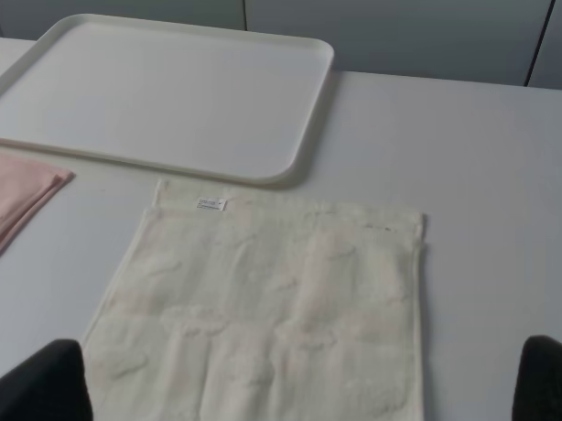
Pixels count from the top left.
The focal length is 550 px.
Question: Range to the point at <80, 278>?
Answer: 44.3 cm.

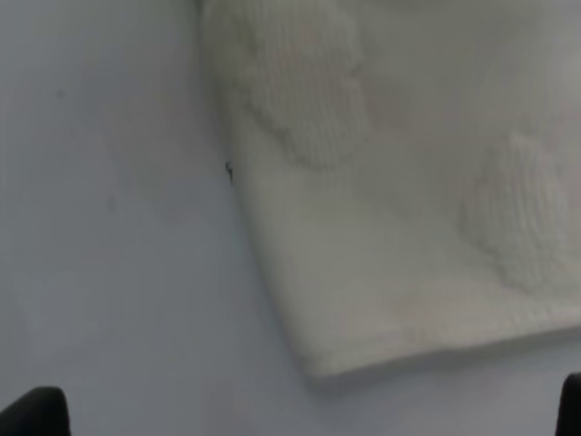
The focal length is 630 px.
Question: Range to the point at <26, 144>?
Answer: 18.6 cm.

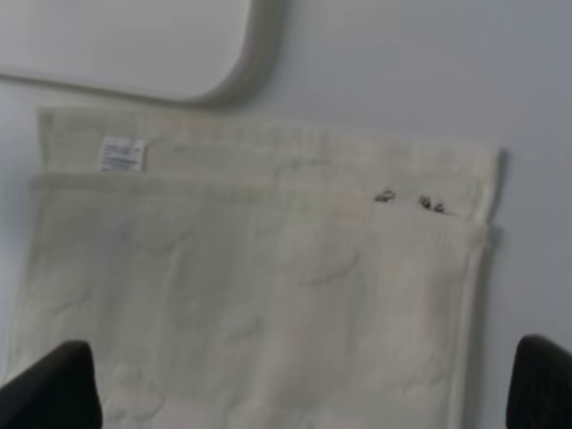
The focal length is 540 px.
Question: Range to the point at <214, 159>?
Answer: 27.6 cm.

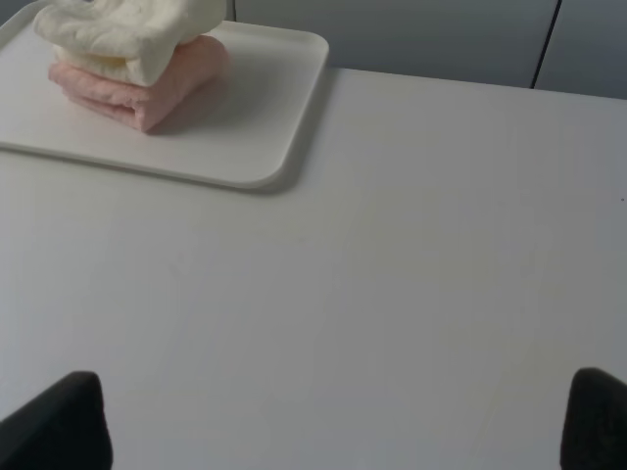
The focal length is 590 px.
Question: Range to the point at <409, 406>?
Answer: 37.1 cm.

